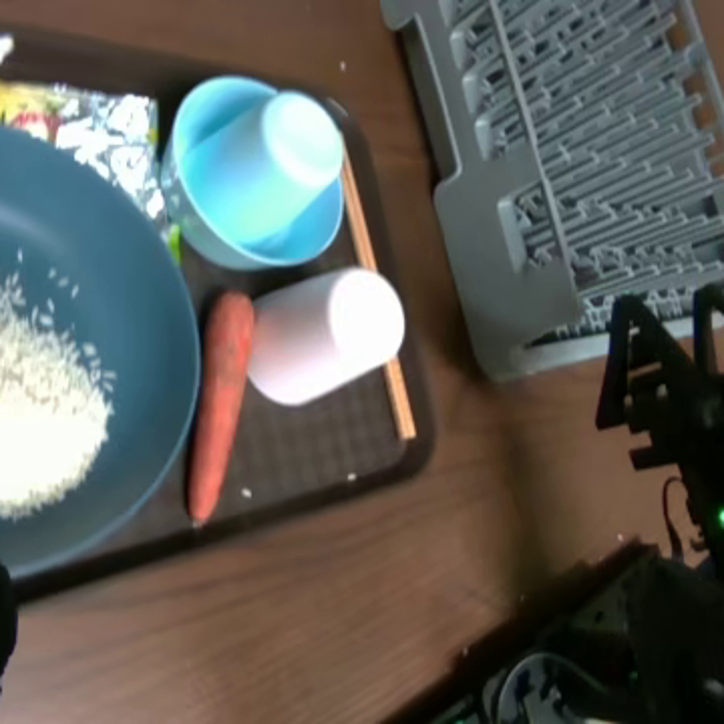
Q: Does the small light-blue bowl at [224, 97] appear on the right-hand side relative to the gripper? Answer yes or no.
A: no
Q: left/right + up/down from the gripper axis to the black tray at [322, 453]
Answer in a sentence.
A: To line the gripper up with the black tray at [322, 453] in its own frame, it should move 0.001 m right and 0.172 m down.
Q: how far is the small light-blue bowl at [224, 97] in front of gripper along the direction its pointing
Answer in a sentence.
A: The forward distance from the fingertips along the tool axis to the small light-blue bowl at [224, 97] is 0.351 m.
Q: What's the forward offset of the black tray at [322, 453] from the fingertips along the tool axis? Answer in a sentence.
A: In the pointing direction, the distance still to close between the jaws and the black tray is 0.293 m.
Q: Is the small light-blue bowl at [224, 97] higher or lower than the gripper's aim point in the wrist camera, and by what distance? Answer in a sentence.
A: Measured in the wrist cam image, the small light-blue bowl at [224, 97]'s vertical distance from the end effector's aim line is 0.044 m up.
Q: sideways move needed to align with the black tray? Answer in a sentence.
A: The sideways correction needed to align the end effector with the black tray is 0.001 m right.
